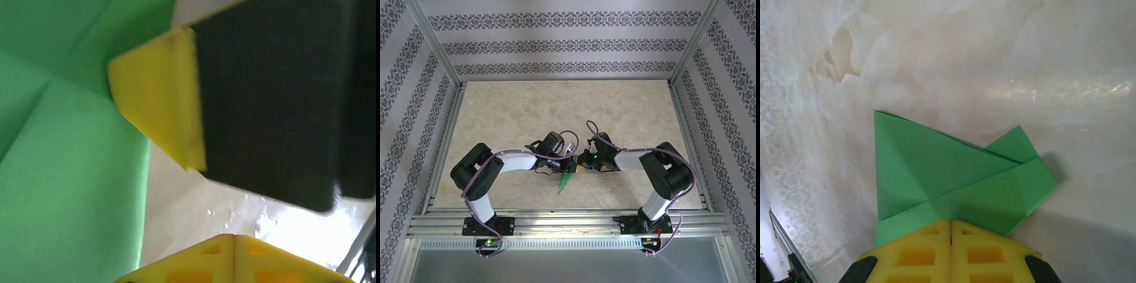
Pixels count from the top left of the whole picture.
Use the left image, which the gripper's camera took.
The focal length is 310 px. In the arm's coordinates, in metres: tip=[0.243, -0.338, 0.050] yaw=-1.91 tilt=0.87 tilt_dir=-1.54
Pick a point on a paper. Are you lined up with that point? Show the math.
Paper: pixel (56, 142)
Where the gripper would land, going straight down: (166, 216)
Error right in the image: about -0.036 m
Error up in the image: about 0.033 m
Image right, in the arm's axes = (cos(yaw), sin(yaw)) = (cos(-1.91), sin(-1.91)) = (-0.333, -0.943)
Image up, in the arm's axes = (-sin(yaw), cos(yaw)) = (0.943, -0.333)
Move = error right * image right + error up * image up = -0.036 * (-0.333, -0.943) + 0.033 * (0.943, -0.333) = (0.043, 0.023) m
Target = tip + move = (0.243, -0.338) + (0.043, 0.023) = (0.286, -0.315) m
Distance to move = sqrt(0.043^2 + 0.023^2) = 0.049 m
Lined up (within 0.02 m)? 0.049 >= 0.02, so no
